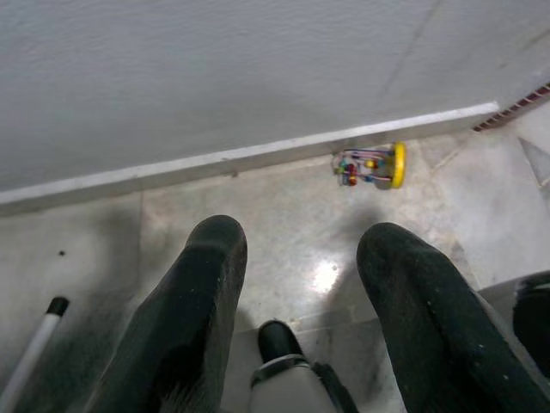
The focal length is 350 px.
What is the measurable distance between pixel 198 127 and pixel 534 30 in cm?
40.8

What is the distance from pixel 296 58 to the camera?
0.340 m

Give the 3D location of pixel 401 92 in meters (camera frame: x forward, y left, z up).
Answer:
(0.472, -0.171, 0.157)

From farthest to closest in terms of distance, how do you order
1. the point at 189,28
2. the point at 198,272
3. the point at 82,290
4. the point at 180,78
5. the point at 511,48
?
1. the point at 82,290
2. the point at 511,48
3. the point at 180,78
4. the point at 189,28
5. the point at 198,272

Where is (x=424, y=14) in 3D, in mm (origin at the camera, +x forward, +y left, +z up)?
(313, -134, 176)

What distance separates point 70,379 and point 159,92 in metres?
0.529

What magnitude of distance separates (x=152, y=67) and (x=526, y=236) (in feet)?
2.412

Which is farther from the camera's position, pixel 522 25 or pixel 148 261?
pixel 148 261

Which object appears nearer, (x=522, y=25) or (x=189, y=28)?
(x=189, y=28)

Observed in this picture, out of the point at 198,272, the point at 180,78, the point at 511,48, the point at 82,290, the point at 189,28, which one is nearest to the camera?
the point at 198,272

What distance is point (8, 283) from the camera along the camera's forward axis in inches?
23.58

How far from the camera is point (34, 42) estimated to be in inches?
9.83

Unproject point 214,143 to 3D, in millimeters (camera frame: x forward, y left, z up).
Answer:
(517, 95, 94)

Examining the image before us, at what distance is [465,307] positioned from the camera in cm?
6.2

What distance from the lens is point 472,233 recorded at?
0.673m

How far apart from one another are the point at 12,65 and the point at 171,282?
302 mm

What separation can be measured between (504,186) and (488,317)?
760 mm

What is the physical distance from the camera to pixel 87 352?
0.594 meters

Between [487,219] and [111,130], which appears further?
[487,219]

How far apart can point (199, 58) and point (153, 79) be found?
5.2cm

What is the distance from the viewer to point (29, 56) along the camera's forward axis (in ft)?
0.859

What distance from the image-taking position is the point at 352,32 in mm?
317

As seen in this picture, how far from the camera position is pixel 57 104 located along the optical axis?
0.331 m
